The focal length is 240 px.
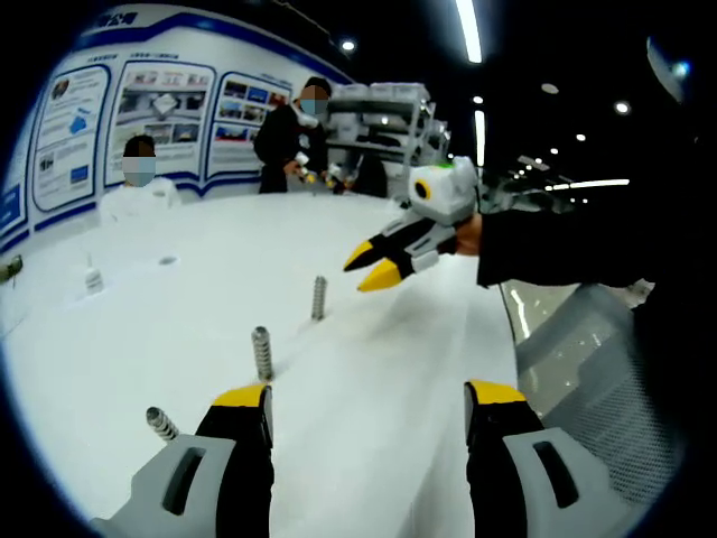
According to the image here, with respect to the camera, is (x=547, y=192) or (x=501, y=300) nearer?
(x=501, y=300)

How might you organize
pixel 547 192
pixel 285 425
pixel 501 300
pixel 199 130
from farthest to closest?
pixel 547 192 > pixel 199 130 > pixel 501 300 > pixel 285 425

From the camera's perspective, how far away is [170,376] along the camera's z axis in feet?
0.52

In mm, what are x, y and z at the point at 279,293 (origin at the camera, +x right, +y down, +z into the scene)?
(-125, 27, 335)

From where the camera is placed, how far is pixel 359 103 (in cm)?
220.3

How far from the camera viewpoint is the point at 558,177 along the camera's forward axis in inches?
155.61

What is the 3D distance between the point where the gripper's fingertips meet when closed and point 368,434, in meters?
0.09

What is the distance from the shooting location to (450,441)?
16.2 cm

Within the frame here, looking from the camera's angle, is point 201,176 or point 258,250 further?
point 201,176

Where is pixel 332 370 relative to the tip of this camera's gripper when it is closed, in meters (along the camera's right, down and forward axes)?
(-0.036, 0.038, 0.109)

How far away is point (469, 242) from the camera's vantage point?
288 millimetres

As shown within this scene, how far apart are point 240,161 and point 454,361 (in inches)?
97.80

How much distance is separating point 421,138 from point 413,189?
8.779ft

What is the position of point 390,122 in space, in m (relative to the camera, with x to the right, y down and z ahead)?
(0.432, -2.513, 3.339)

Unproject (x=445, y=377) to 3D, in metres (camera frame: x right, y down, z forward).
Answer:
(0.090, 0.114, 0.237)

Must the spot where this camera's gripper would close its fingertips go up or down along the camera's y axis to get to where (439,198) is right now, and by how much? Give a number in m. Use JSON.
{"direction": "up", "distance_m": 0.145}

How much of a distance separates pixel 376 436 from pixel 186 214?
0.86m

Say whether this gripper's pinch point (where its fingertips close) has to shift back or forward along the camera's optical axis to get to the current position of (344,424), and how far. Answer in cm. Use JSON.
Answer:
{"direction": "forward", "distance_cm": 5.5}

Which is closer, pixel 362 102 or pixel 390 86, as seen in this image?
pixel 390 86

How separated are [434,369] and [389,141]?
2.39m

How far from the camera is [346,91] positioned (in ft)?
7.00

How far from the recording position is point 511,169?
4.52 metres

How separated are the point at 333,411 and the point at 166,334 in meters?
0.21

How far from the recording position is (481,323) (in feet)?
1.16

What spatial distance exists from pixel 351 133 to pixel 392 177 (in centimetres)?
69.1

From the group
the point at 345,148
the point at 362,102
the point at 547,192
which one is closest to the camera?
the point at 362,102

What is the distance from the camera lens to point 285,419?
162mm
